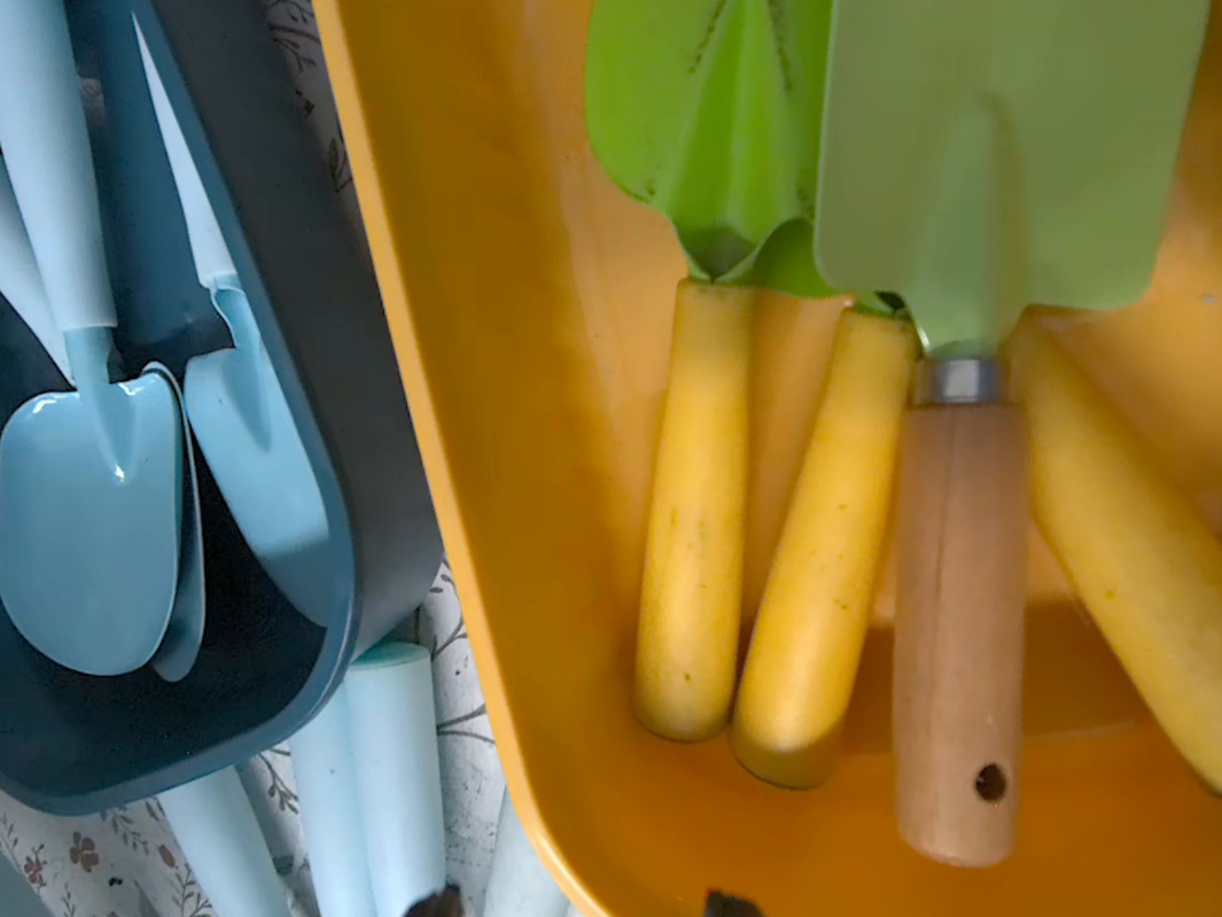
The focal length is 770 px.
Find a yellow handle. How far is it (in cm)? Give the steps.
Position in the image: (811, 621)
Edge pixels: (772, 782), (888, 317)
Span in the image = √((888 − 772)² + (782 − 317)²) = 479 px
Real span ≈ 9.9 cm
Depth = focal length × real span / span in the image = 770 × 9.9 / 479 = 15.9 cm
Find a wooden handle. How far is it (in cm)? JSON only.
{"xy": [964, 449], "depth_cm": 14.0}
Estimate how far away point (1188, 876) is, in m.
0.140
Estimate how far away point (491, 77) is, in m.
0.186
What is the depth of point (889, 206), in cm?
14.0
